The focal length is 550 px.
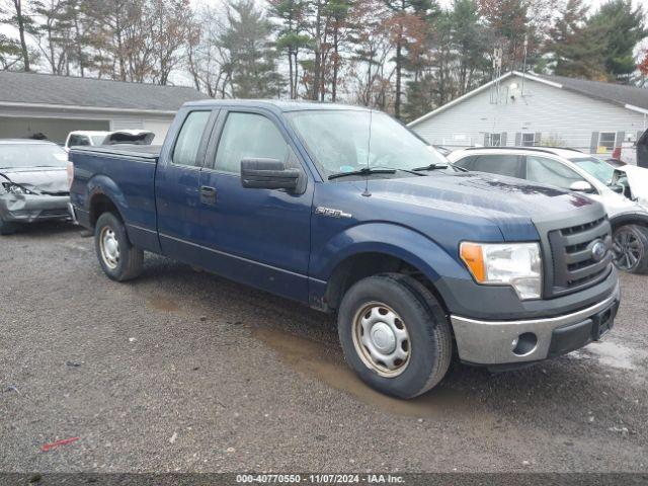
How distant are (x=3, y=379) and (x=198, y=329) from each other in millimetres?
1503

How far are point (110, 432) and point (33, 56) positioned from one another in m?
40.4

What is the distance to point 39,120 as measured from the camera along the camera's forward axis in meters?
25.2

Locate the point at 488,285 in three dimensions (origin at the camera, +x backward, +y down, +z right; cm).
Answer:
(-307, 24, 93)

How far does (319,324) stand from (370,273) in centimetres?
128

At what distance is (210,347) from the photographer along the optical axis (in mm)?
4371

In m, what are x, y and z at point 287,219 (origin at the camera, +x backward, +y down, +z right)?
(-3.99, -0.17, -0.27)

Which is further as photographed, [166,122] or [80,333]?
[166,122]

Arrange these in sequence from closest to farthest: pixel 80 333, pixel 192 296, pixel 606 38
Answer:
pixel 80 333
pixel 192 296
pixel 606 38

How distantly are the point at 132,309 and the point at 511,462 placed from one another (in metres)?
3.78

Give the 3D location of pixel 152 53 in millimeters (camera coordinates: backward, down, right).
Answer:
(-39656, -13797, -12472)

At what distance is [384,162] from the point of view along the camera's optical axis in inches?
167

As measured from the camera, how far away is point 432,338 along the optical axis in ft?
10.7

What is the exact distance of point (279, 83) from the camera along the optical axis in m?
42.0

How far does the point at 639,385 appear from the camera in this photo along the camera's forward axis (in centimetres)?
384

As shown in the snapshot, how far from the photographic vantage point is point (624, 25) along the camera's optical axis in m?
44.2

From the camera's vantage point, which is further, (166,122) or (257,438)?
(166,122)

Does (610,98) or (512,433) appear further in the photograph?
(610,98)

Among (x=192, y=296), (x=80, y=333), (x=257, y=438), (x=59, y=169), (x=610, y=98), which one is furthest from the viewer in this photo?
(x=610, y=98)

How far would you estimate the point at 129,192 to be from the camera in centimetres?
557

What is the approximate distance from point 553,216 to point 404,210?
34.9 inches

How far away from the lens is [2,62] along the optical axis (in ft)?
113

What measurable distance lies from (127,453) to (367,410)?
142 cm
